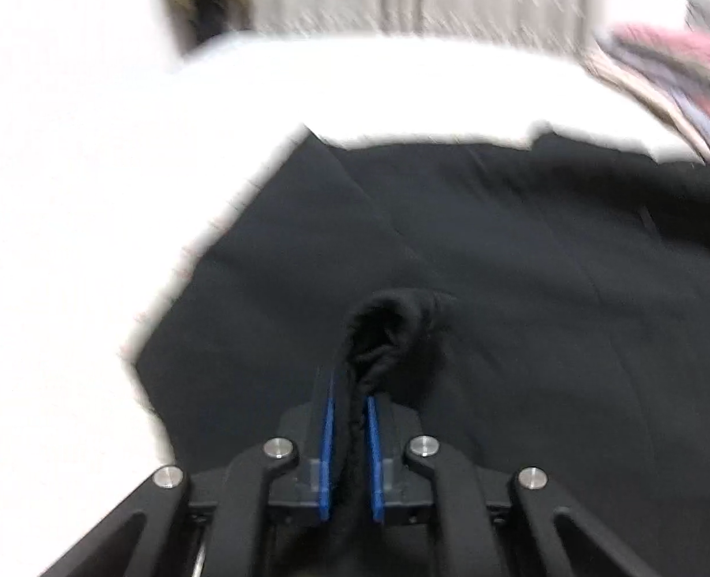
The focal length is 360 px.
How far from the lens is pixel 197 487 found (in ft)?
0.215

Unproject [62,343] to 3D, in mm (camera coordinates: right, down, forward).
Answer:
(-237, 43, 212)

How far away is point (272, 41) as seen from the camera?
0.958m

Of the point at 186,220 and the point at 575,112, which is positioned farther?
the point at 575,112

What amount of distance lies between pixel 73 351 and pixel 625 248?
0.444 metres

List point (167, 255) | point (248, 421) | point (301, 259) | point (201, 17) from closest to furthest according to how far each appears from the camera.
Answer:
point (248, 421) → point (301, 259) → point (167, 255) → point (201, 17)

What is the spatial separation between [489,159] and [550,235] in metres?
0.087

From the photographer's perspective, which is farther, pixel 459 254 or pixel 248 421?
pixel 459 254

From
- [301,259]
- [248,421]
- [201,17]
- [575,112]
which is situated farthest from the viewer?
[201,17]

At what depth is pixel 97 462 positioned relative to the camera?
0.155m

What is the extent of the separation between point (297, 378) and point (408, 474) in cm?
10.0

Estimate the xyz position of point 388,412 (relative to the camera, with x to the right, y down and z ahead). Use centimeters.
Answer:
(0.9, 3.4, 9.4)

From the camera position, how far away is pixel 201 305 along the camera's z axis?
199 millimetres

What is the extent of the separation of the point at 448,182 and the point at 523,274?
0.108 meters

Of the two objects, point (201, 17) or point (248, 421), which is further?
point (201, 17)

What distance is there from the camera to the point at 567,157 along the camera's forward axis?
25.9cm

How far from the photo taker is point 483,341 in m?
0.181

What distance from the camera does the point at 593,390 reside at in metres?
0.153

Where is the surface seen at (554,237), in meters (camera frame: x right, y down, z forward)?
(0.150, -0.039, 0.235)

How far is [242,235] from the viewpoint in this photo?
0.221 meters

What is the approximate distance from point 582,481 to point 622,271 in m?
0.161

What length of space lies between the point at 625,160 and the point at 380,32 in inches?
80.05

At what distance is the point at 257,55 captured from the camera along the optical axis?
0.802 meters
